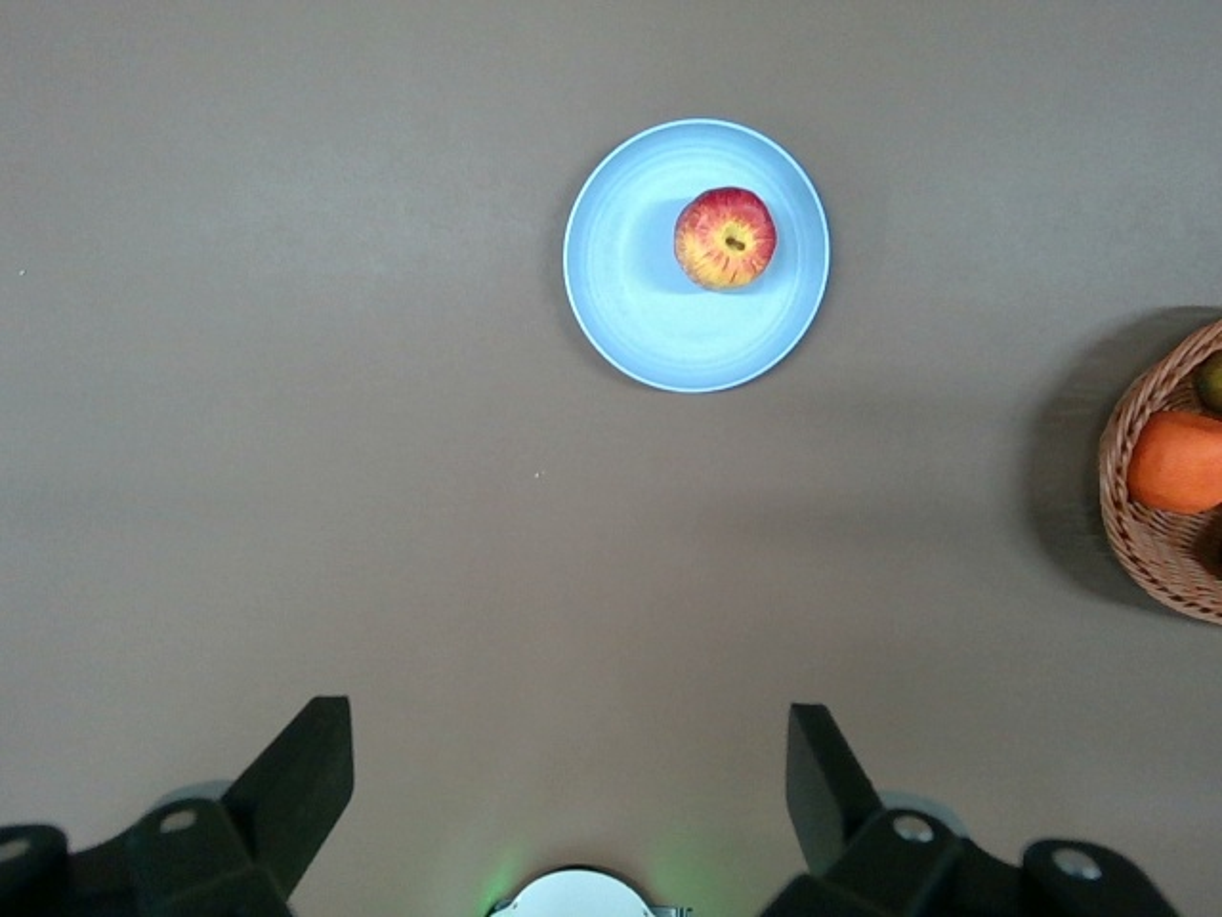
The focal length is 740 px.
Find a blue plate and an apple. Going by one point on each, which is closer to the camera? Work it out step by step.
Blue plate: pixel (676, 335), depth ≈ 58.5 cm
Apple: pixel (722, 230), depth ≈ 51.3 cm
Comparison: 51.3 < 58.5
Closer to the camera: apple
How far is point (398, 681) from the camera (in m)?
0.675
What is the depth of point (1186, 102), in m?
0.538
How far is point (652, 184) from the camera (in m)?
0.561
